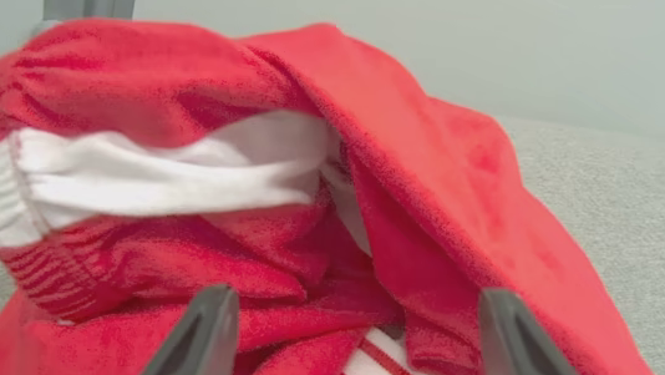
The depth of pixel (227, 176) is 12.6 cm.
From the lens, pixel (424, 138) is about 13.8 cm away.
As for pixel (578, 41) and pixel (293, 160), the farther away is pixel (578, 41).
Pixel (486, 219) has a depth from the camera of 13.3 cm.
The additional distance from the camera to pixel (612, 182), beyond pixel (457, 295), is 29.5 cm.
